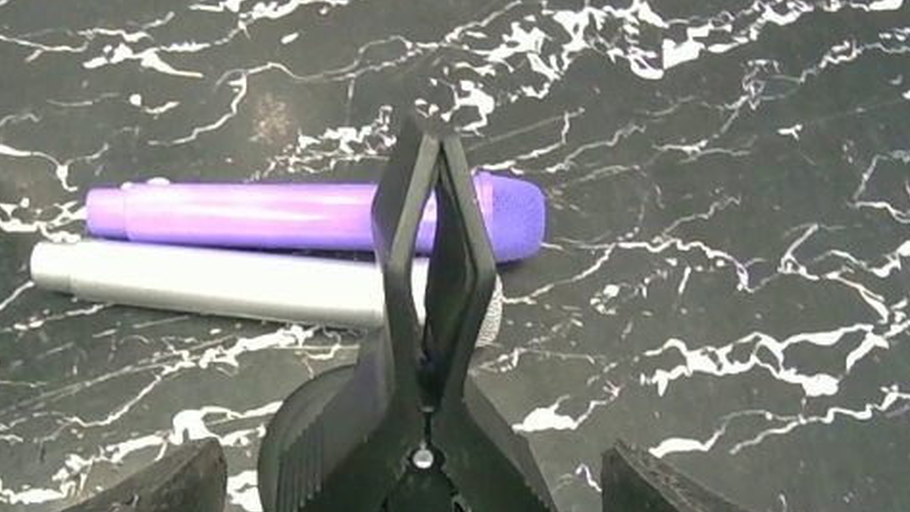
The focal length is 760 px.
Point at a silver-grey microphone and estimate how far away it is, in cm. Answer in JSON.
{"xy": [208, 281], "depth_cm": 37.3}
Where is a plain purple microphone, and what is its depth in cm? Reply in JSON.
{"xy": [289, 216], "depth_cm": 38.3}
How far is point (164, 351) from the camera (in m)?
0.392
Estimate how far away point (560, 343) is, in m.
0.417
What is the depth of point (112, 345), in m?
0.390
